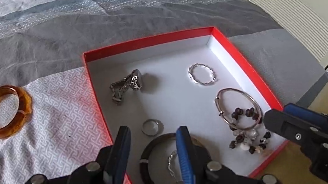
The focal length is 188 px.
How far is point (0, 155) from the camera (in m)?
0.147
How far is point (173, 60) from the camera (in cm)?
27.0
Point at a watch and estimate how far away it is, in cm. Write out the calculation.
Pixel: (127, 84)
Edge pixels: (111, 95), (140, 77)
Size in pixels = √((140 - 111)² + (95 - 77)²) = 34 px
Actual size ≈ 4.1 cm
Distance = focal length × actual size / size in pixels = 188 × 4.1 / 34 = 22.7 cm
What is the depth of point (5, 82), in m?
0.206
